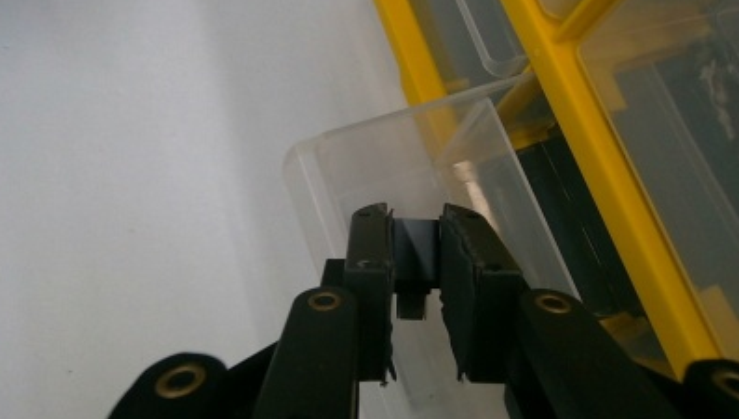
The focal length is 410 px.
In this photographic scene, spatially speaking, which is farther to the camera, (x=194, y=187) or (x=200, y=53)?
(x=200, y=53)

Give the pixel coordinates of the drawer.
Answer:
[380,159]

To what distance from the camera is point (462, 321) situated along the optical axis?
0.077m

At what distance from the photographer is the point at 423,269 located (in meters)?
0.088

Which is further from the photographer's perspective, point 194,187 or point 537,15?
point 194,187

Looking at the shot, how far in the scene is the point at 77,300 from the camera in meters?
0.210

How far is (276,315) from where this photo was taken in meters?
0.220

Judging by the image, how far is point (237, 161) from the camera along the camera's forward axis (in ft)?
0.779

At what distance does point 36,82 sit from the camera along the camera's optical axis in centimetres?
23.4

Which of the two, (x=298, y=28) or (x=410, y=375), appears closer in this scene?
(x=410, y=375)

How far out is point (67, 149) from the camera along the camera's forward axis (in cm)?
22.7

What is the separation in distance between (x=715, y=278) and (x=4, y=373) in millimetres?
298

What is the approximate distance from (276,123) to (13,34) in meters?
0.163

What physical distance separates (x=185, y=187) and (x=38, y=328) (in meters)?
0.099

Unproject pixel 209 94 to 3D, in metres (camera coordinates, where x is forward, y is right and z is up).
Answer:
(0.245, -0.097, 0.070)

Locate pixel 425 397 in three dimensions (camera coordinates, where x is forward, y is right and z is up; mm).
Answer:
(219, 30, -102)

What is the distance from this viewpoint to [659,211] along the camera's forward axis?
0.127 m

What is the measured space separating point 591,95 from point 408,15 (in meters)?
0.145
